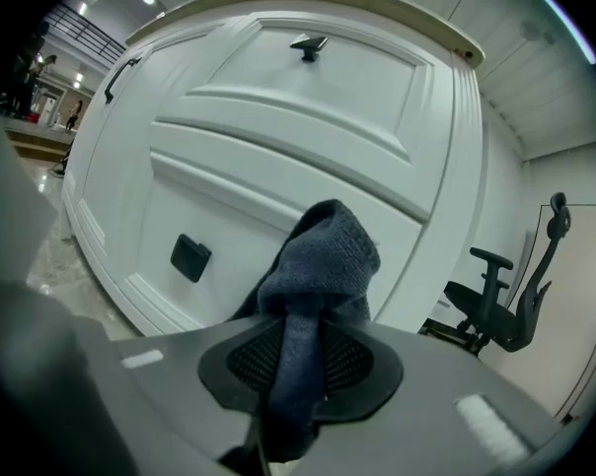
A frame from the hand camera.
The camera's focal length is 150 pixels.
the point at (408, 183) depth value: 9cm
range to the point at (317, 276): 9cm
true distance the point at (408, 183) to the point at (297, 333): 13cm
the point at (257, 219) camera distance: 10cm
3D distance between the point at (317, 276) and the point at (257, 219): 5cm
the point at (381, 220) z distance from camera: 9cm
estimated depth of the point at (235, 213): 10cm
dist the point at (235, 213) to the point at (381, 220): 10cm
